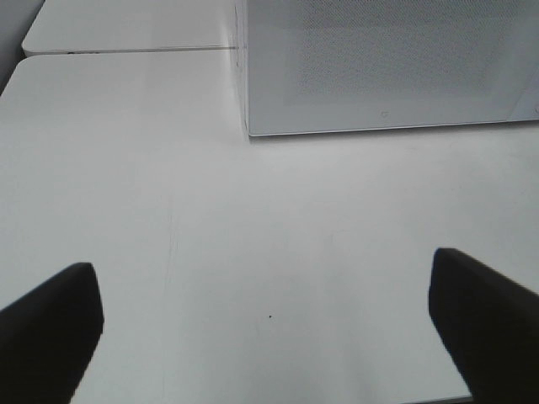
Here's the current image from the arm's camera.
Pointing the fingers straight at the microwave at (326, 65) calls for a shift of 7.1 centimetres right and 3.1 centimetres up.
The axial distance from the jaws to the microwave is 37.9 centimetres.
